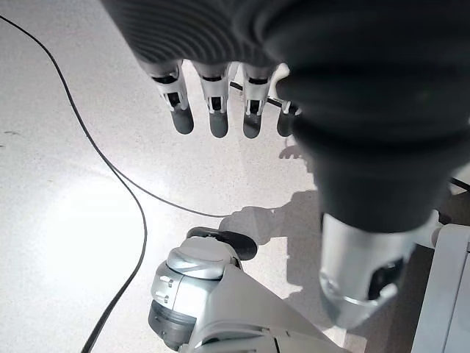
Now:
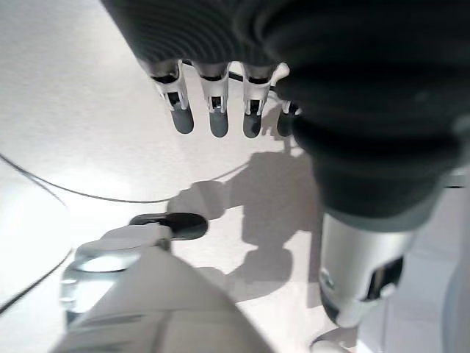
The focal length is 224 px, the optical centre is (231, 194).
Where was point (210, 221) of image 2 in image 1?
[259, 246]
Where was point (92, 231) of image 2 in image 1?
[156, 232]
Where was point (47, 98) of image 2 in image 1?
[147, 114]
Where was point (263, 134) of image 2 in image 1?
hidden
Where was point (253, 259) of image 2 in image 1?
[295, 295]
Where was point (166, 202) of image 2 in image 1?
[221, 219]
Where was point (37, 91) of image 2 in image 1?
[140, 107]
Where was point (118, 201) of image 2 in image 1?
[183, 209]
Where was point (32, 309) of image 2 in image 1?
[93, 291]
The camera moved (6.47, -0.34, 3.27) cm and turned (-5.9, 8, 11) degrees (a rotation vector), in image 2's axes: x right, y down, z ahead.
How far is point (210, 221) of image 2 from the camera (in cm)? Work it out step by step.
In image 1: (259, 246)
Lens distortion: small
With the camera's turn undone = (259, 246) rotated by (5.9, -8, -11) degrees = (234, 219)
Parallax in x = 234 - 210 = 24 px
Pixels from centre = 234 - 231 = 3 px
Depth = (focal length * move right - pixels from centre * move ahead) / parallax = (224 * 6.47 - 3 * 3.27) / 24 = (1449.28 - 9.81) / 24 = 1439.47 / 24 = 60.0 cm
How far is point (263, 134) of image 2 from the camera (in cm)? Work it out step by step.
In image 1: hidden, so can't triangulate
Estimated depth ~ 63.1 cm
